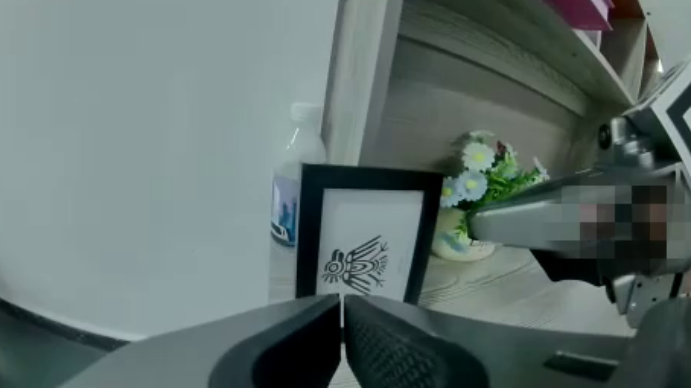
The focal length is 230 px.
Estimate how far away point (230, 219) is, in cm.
29.6
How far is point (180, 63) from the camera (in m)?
0.22
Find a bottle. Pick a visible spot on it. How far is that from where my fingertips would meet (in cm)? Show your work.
Where the fingertips would meet: at (359, 279), depth ≈ 11.0 cm
Bottle: at (305, 148), depth ≈ 24.7 cm
Forward = object depth - fingertip depth = 24.7 - 11.0 = 13.7 cm
Right of the fingertips ≈ -5.0 cm
Down from the fingertips ≈ -8.2 cm
Distance = √(forward² + right² + down²) = √(13.7² + (-5.0)² + (-8.2)²) = 16.7 cm
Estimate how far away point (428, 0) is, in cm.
23.3
